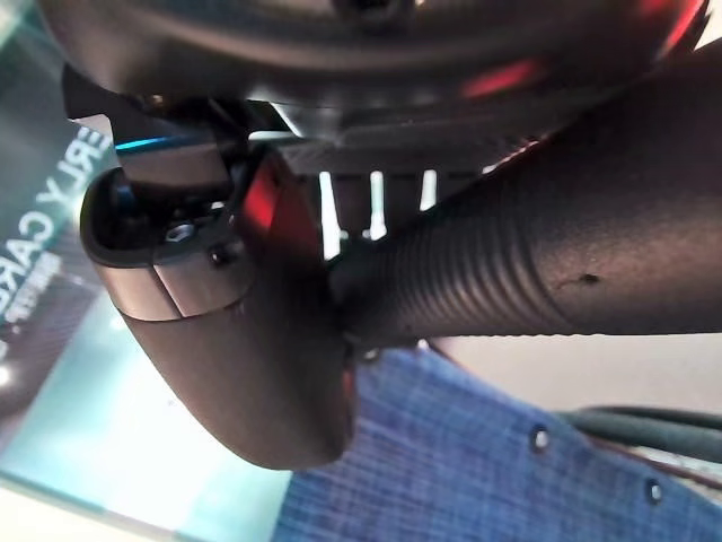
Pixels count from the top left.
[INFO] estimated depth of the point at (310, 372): 3.0 in
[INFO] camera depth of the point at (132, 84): 1.9 in
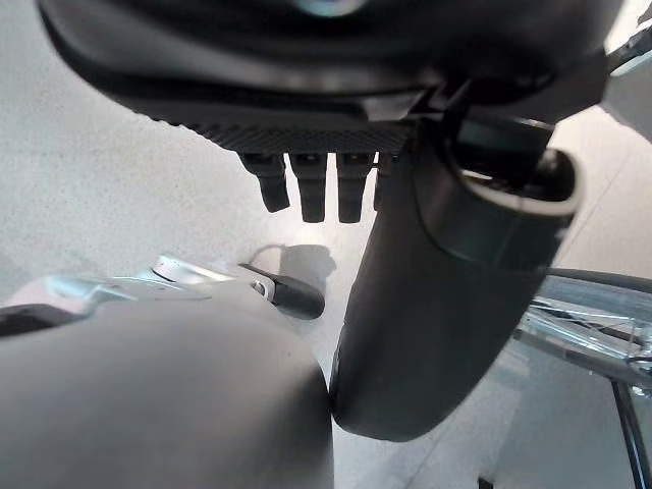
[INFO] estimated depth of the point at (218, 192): 22.4 in
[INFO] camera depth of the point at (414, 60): 1.6 in
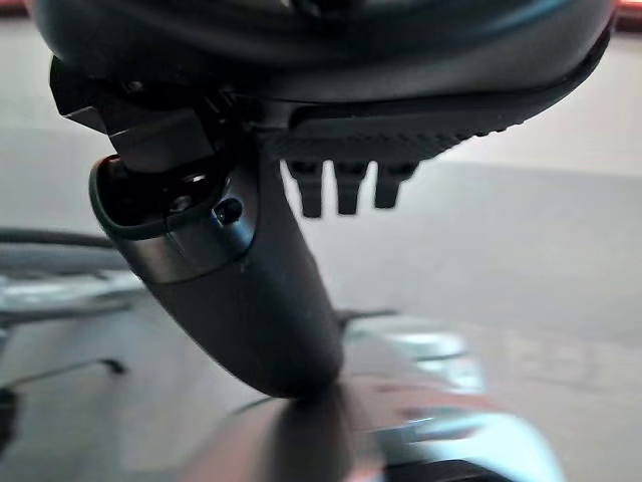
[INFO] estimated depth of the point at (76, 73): 1.7 in
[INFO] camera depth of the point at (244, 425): 4.1 in
